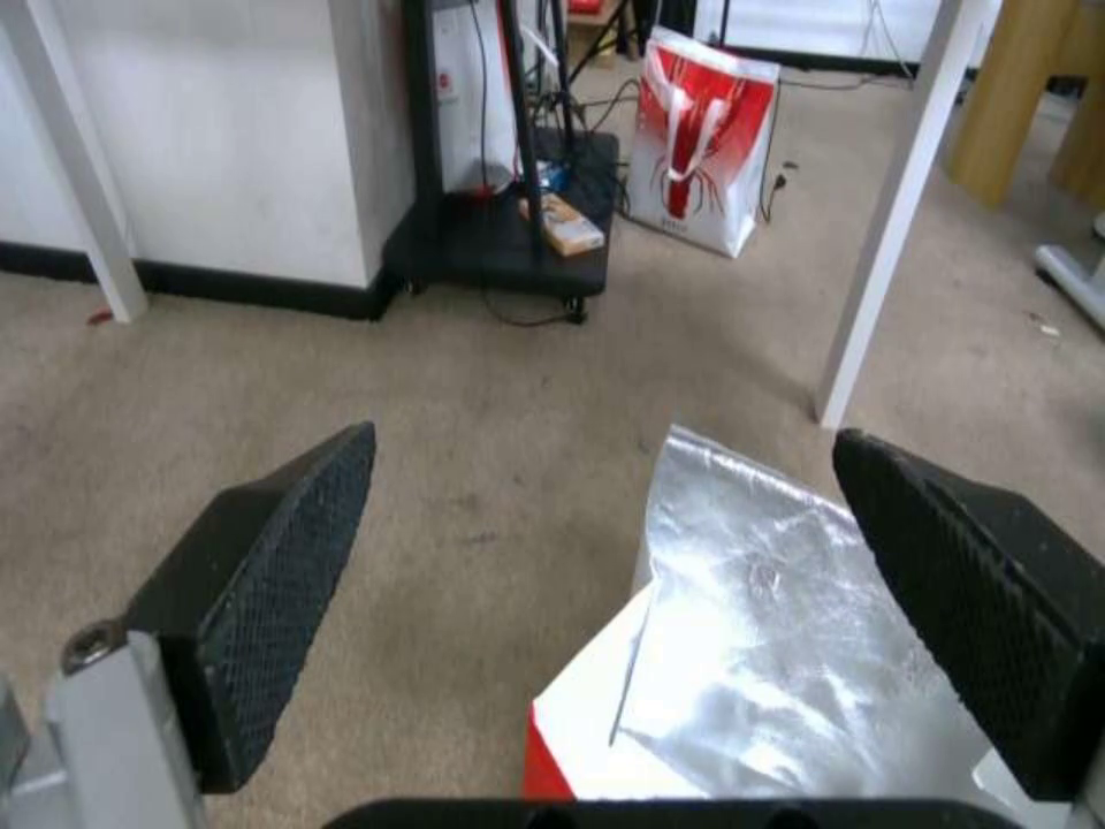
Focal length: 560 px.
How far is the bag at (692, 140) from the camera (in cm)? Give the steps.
Physical size ≈ 28.4 cm
Endpoints: (636, 132), (766, 152)
Apparent size = √((766 − 636)² + (152 − 132)²) = 132 px
Depth = focal length × physical size / apparent size = 560 × 28.4 / 132 = 120.5 cm
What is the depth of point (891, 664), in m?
0.35
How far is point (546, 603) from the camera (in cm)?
64.9
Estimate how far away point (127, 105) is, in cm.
88.9
